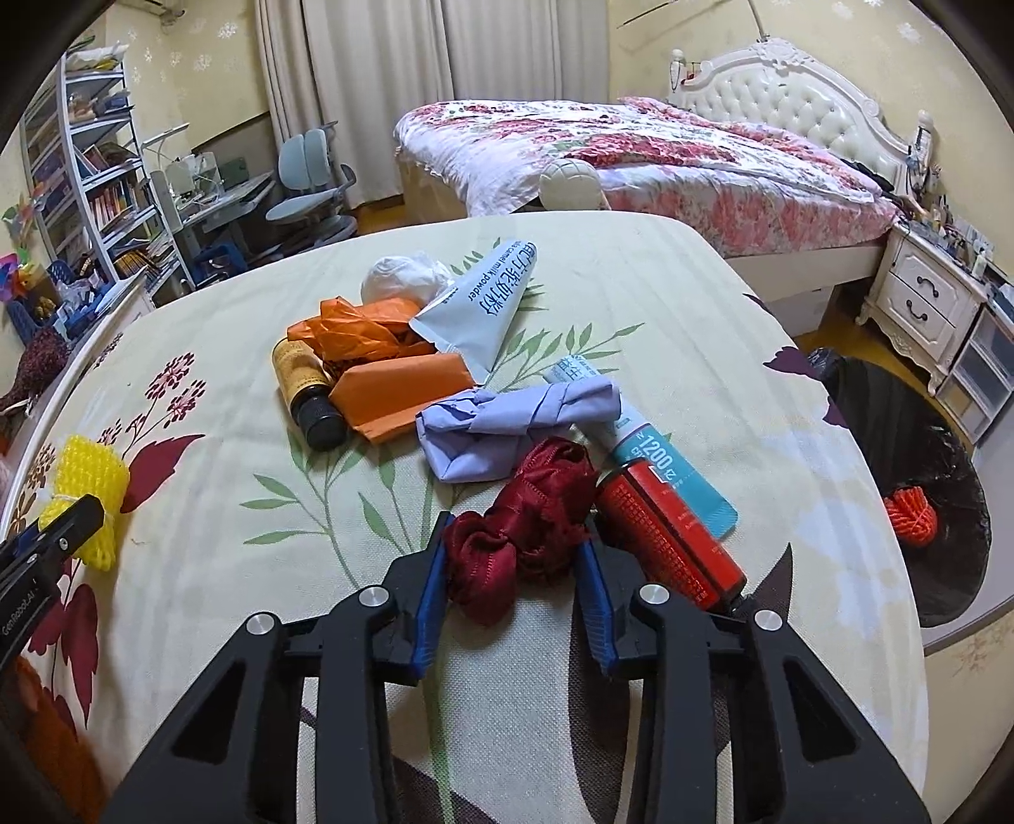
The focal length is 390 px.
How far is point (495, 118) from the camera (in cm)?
105.6
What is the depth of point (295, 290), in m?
0.272
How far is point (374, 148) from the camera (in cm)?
206.7
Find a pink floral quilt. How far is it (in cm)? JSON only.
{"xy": [758, 190], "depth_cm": 61.3}
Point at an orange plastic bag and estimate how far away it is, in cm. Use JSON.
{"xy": [378, 399], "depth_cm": 15.4}
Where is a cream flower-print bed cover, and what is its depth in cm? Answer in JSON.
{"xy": [515, 731], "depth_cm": 8.6}
